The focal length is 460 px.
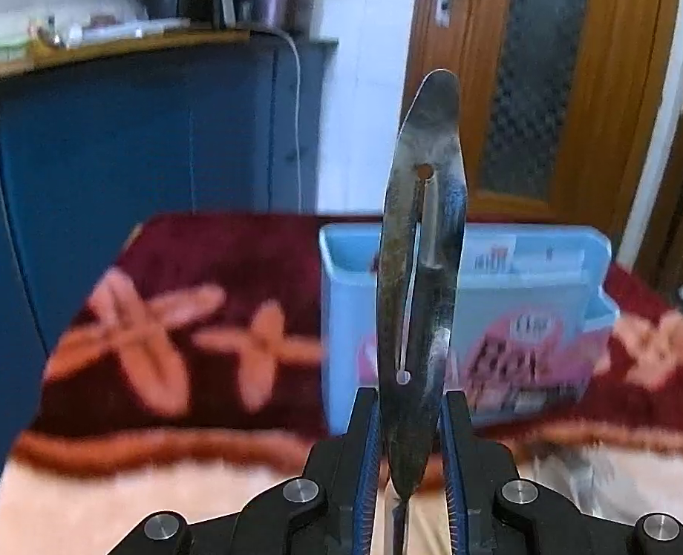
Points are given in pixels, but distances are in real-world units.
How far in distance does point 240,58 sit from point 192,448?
38.86 inches

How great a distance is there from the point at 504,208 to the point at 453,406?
1502mm

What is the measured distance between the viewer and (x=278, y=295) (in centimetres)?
38.6

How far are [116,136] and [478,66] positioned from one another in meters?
1.089

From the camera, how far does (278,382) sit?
11.79 inches

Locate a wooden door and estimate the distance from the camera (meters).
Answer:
(543,21), 1.174 meters

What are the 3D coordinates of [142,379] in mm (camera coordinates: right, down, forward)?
(-139, 68, 290)

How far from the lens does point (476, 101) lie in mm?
1348

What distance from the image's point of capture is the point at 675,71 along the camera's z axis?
1.093 metres

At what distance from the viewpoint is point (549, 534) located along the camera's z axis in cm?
6.3

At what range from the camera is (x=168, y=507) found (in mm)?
206

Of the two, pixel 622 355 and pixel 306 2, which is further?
pixel 306 2

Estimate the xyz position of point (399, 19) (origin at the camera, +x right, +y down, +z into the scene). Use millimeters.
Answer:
(166, -868, 1362)

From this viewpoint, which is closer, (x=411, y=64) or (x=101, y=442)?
(x=101, y=442)

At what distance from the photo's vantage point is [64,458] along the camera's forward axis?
0.223 metres

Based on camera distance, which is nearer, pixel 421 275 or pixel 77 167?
pixel 421 275

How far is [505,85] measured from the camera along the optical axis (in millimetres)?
1305

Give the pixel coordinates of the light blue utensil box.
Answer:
[350,339]

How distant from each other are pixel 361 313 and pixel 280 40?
114.9 centimetres

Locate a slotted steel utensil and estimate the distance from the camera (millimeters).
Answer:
[421, 251], 105 millimeters
